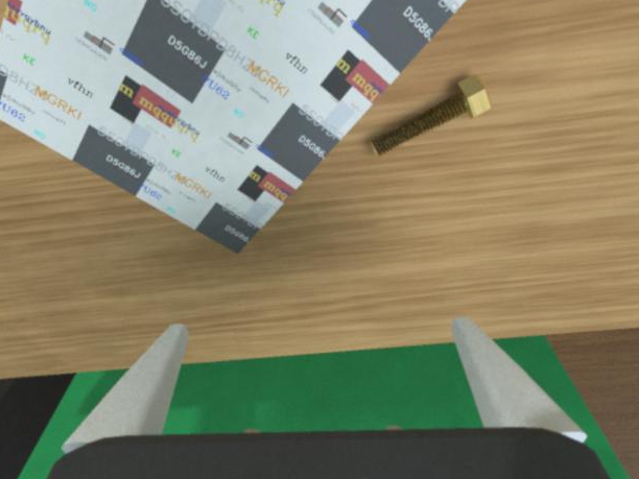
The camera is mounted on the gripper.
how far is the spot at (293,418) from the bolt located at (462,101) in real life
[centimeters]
~56.0 cm.

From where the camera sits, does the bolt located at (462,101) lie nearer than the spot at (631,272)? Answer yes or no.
Yes.

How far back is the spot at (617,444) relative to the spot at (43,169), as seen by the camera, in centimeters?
~186.6 cm.

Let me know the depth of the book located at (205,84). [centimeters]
~16.9 cm.

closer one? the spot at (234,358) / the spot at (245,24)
The spot at (245,24).

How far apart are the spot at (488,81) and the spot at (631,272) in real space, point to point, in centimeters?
~19.7 cm.

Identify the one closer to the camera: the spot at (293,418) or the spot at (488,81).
The spot at (488,81).

